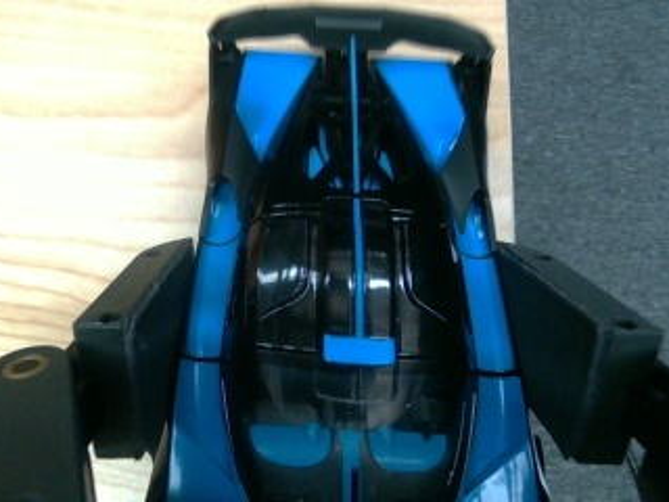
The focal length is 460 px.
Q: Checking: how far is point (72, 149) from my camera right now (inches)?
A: roughly 5.1 inches
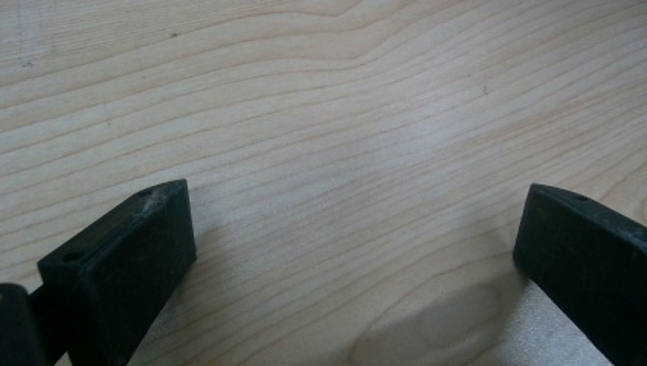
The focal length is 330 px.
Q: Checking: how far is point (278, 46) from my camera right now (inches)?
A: roughly 5.2 inches
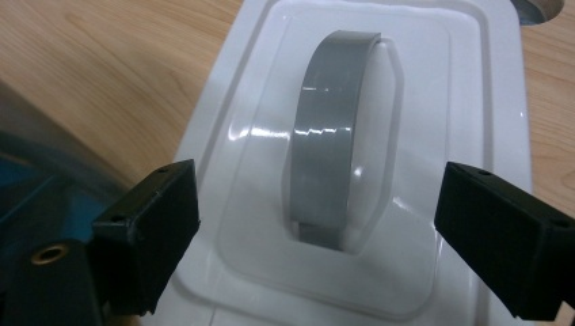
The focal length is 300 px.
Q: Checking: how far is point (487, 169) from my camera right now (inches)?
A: roughly 5.5 inches
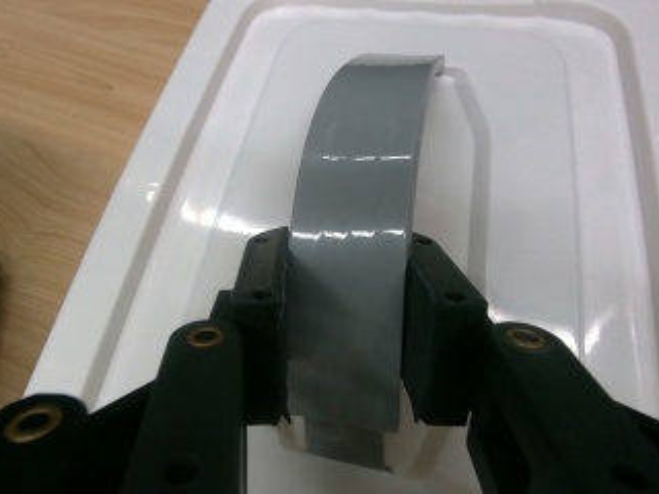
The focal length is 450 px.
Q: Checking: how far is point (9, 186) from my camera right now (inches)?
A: roughly 9.5 inches
